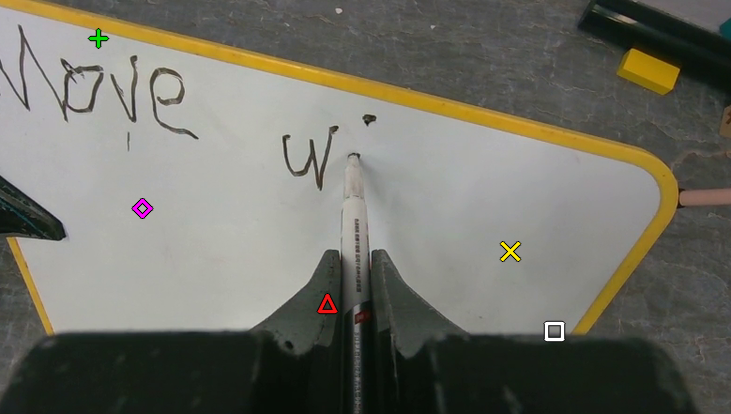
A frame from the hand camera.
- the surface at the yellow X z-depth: 19.2 centimeters
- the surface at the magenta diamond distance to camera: 22.3 centimeters
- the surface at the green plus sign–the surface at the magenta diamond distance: 8.9 centimeters
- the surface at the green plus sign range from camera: 17.6 centimeters
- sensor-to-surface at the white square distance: 21.3 centimeters
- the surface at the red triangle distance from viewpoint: 9.1 centimeters
